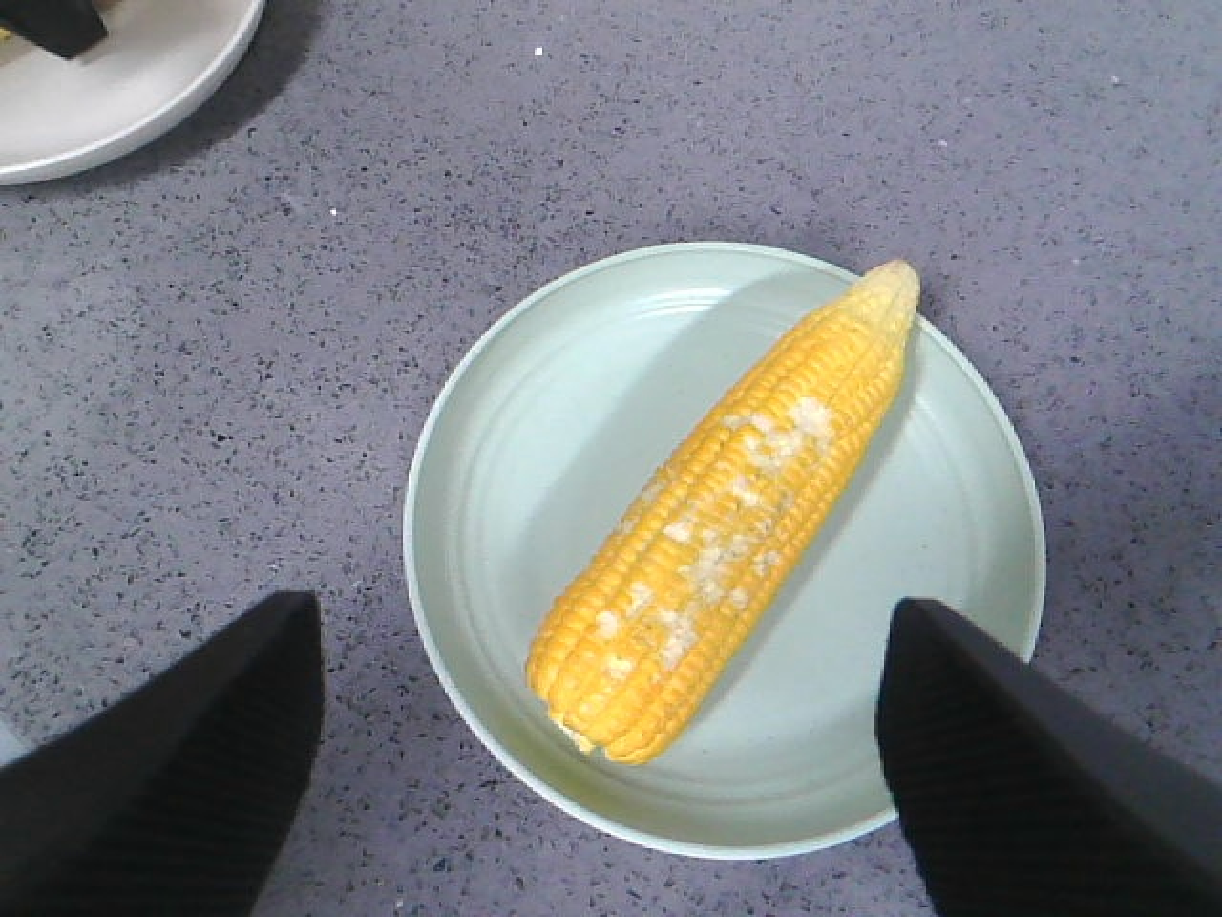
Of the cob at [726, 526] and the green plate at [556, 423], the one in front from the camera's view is the cob.
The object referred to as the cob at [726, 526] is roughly 17.7 centimetres long.
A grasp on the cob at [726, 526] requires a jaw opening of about 4.5 centimetres.
